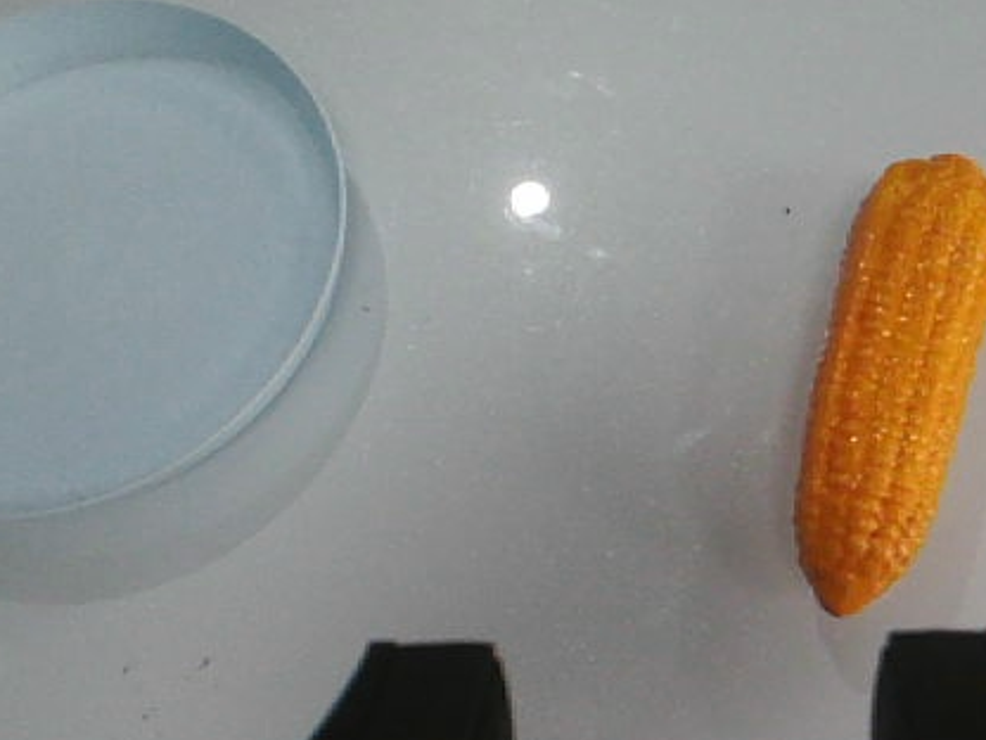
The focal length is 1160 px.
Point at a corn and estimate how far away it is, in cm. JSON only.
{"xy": [935, 231], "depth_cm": 32.6}
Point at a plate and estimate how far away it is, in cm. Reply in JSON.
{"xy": [133, 183], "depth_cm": 40.0}
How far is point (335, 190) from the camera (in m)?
0.389
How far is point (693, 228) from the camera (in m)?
0.380
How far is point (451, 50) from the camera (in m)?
0.412
